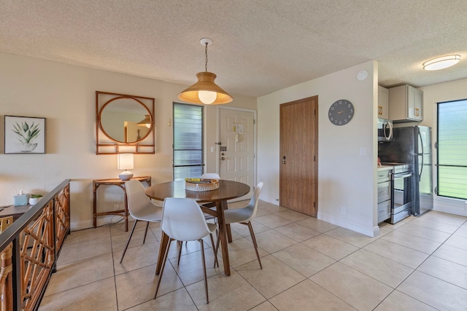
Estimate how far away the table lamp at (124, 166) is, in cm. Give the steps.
Edges: (125, 153), (126, 180)
Actual size ≈ 40.9 cm
Size in the image = √((126 - 125)² + (180 - 153)²) = 27 px
Focal length ≈ 210 px
Depth = focal length × actual size / size in the image = 210 × 40.9 / 27 = 318.1 cm
